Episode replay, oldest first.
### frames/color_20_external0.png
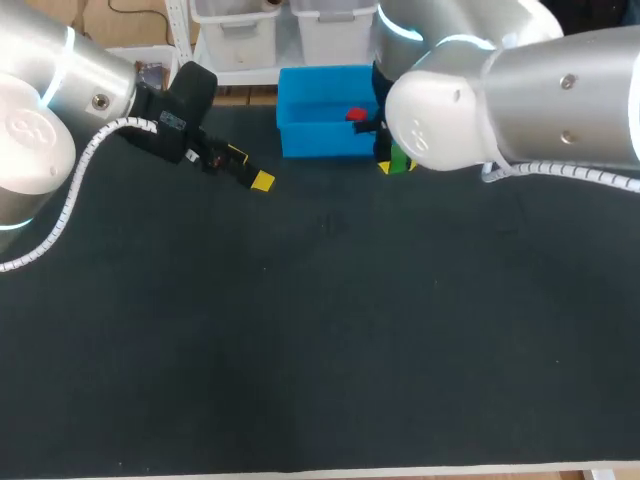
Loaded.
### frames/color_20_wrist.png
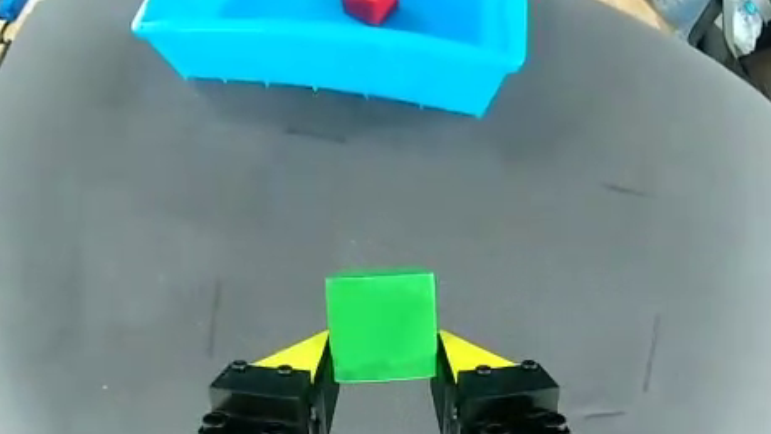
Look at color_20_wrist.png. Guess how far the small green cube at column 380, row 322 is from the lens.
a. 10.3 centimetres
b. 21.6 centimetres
a.
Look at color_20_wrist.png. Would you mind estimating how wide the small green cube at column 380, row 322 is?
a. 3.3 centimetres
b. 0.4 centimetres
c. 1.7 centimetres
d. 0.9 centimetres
a.
